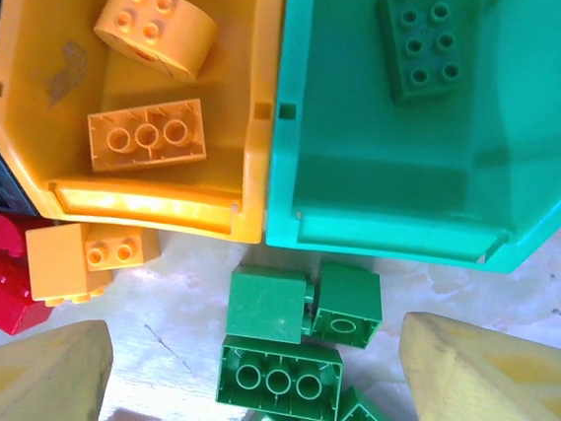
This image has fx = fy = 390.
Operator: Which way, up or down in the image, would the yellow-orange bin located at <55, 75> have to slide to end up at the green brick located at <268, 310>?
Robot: down
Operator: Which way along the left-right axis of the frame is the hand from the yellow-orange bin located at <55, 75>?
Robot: right
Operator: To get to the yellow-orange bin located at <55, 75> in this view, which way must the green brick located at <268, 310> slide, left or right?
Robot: left
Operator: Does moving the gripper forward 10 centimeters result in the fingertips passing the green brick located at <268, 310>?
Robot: yes
